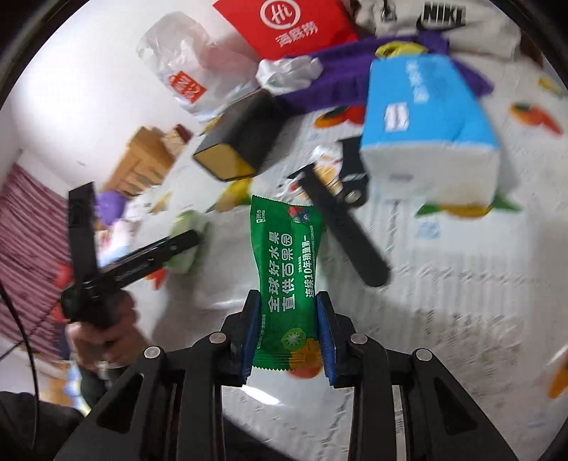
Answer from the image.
[request] whats closer to the camera point [394, 209] or point [306, 314]
[reply] Point [306, 314].
[request] What's the distance to the tin at [234, 142] from the camera position? Use centimetres. No need to be exact. Say it as you would aloud.
[reply] Twenty-two centimetres.
[request] Compute the depth of point [311, 120] in camera coordinates. Use centimetres. No need to be exact. Say it as you would aloud.
[reply] Twenty-six centimetres.
[request] How much is the distance from point [311, 120] to the tin at [234, 142]? Use centimetres. No need to be exact. Say it as you would aloud.
[reply] Eleven centimetres.
[request] How far off is point [421, 233] from point [269, 75]? Use centimetres. No need to be exact. Say it as you would aloud.
[reply] Thirty centimetres.
[request] What's the depth of point [269, 75] in this frame? Use centimetres. No need to be exact. Say it as you would aloud.
[reply] Twenty-six centimetres.
